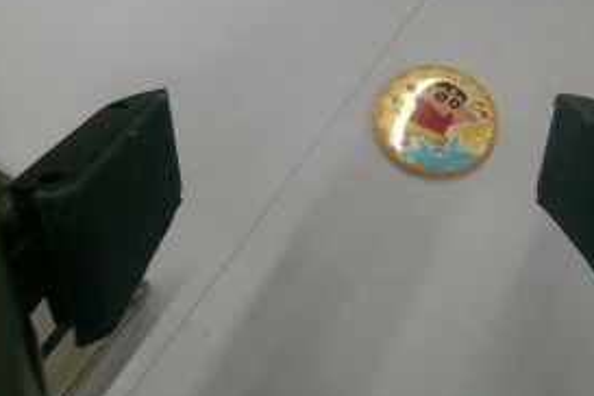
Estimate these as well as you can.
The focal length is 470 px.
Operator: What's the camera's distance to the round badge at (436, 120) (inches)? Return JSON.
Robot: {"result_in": 6.7}
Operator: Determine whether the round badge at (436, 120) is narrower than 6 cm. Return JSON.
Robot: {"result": true}
